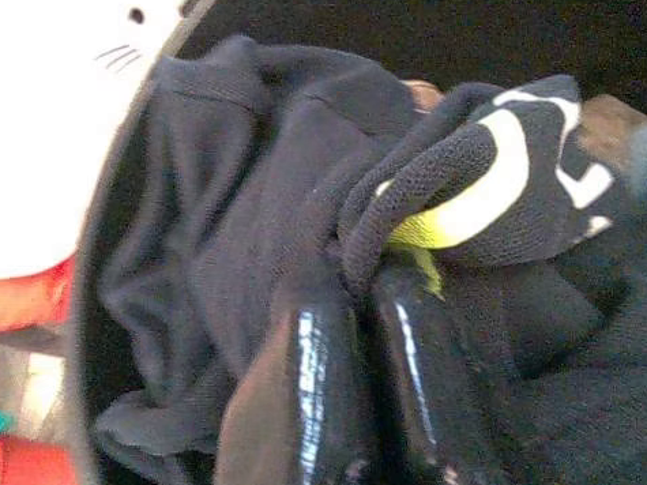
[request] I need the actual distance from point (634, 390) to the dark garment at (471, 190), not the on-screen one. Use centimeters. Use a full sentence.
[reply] The real-world distance between point (634, 390) and the dark garment at (471, 190) is approximately 4.2 centimeters.
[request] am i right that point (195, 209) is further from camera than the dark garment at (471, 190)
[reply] Yes.
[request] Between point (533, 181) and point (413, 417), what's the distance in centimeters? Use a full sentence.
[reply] The Euclidean distance from point (533, 181) to point (413, 417) measures 5.3 centimeters.
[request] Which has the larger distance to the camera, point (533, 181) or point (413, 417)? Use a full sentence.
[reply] Ranking point (533, 181) and point (413, 417) by depth, the farther comes out as point (533, 181).
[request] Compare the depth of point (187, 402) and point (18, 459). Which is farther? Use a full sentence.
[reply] For point (187, 402) versus point (18, 459), the deeper object is point (18, 459).
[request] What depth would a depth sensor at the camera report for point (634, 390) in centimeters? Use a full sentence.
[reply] The camera depth at point (634, 390) is 9.3 centimeters.
